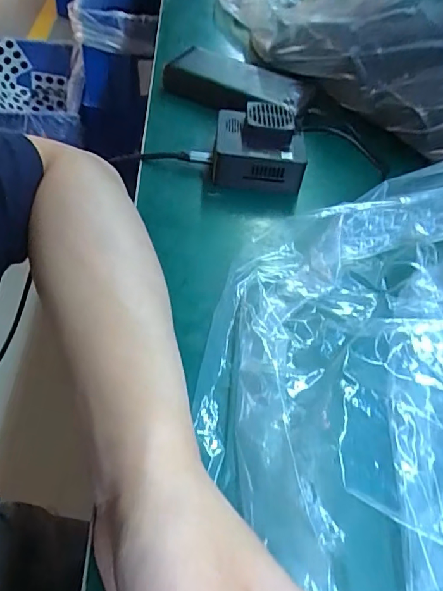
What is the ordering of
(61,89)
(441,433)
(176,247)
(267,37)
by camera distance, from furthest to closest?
1. (61,89)
2. (267,37)
3. (176,247)
4. (441,433)

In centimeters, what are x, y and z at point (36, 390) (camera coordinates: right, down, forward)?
(-30.0, 15.3, 75.7)

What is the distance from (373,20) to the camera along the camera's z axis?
0.456 metres

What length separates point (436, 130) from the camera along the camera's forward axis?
43.1 cm

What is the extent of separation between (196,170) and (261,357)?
195 millimetres

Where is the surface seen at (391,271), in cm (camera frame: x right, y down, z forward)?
(12.5, -1.8, 34.5)

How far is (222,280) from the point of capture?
1.054ft

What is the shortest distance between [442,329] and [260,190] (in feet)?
0.627

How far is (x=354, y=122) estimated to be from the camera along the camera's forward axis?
485 mm

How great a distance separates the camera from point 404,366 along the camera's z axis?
274mm

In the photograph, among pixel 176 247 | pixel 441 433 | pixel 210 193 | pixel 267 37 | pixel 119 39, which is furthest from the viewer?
pixel 119 39

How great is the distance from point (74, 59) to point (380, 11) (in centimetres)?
150.9

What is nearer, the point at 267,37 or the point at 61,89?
the point at 267,37

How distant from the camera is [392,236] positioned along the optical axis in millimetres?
359

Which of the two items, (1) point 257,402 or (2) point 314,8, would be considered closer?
(1) point 257,402

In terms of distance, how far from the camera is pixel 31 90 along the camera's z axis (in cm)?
182.3

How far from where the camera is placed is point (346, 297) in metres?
0.338

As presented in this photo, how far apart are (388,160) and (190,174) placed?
22.3 centimetres

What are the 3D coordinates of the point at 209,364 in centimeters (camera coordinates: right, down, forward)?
(-0.8, 4.2, 28.7)

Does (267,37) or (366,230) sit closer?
(366,230)

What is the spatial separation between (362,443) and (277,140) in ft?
0.862

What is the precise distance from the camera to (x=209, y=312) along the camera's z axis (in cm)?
30.6

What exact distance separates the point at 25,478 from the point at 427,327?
70.8 cm
